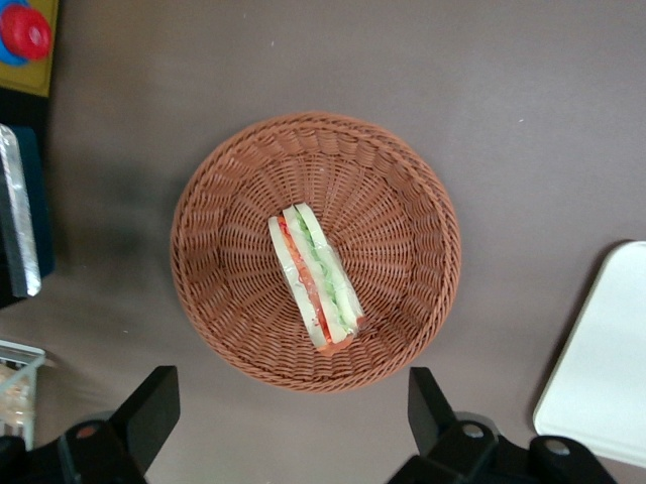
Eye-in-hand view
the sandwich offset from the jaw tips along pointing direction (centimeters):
18.6
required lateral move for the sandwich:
right
